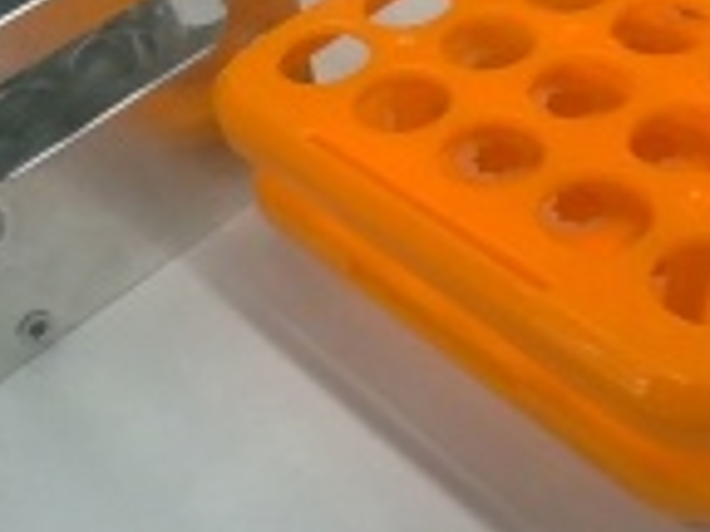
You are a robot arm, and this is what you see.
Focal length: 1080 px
Q: What's the depth of the spot at pixel (165, 475) in this frame?
(A) 8.1 inches
(B) 4.5 inches
A: A
Q: Verify: the spot at pixel (525, 327) has smaller depth from the camera than the spot at pixel (431, 435).
(A) Yes
(B) No
A: A
Q: What is the depth value of the spot at pixel (431, 56)?
(A) 26.4 inches
(B) 14.6 inches
(C) 4.5 inches
(D) 8.1 inches
A: D
Q: I'd like the distance from the camera to the spot at pixel (288, 312).
(A) 13.2 inches
(B) 19.0 inches
(C) 9.2 inches
A: C
